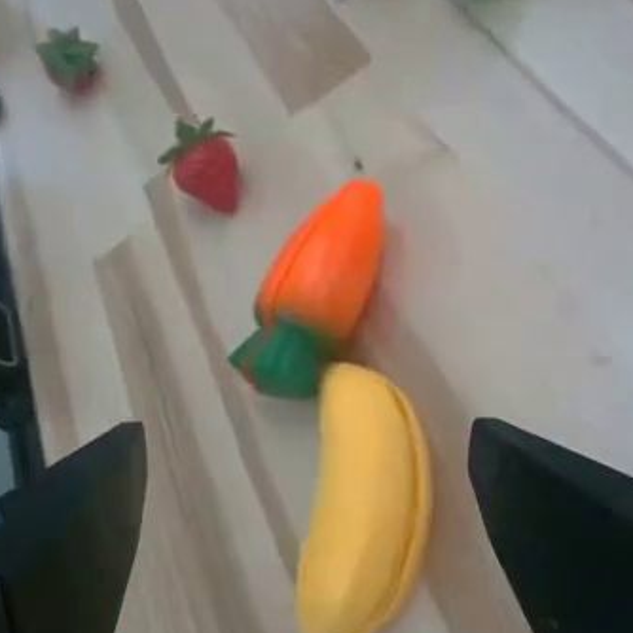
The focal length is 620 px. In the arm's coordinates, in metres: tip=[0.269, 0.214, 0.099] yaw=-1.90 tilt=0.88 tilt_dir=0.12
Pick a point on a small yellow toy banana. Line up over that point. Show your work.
Small yellow toy banana: at (364, 544)
Going straight down, the gripper lands at: (434, 511)
Gap right in the picture: about -0.018 m
Gap up in the picture: about -0.010 m
Picture right, in the arm's axes = (cos(yaw), sin(yaw)) = (cos(-1.90), sin(-1.90)) = (-0.323, -0.946)
Picture up, in the arm's axes = (-sin(yaw), cos(yaw)) = (0.946, -0.323)
Move = gap right * picture right + gap up * picture up = -0.018 * (-0.323, -0.946) + (-0.010) * (0.946, -0.323) = (-0.004, 0.020) m
New position = tip + move = (0.269, 0.214) + (-0.004, 0.020) = (0.265, 0.234) m
Distance to move = sqrt((-0.004)^2 + 0.020^2) = 0.02040 m
Lined up to begin with (within 0.02 m)? 0.02040 >= 0.02, so no
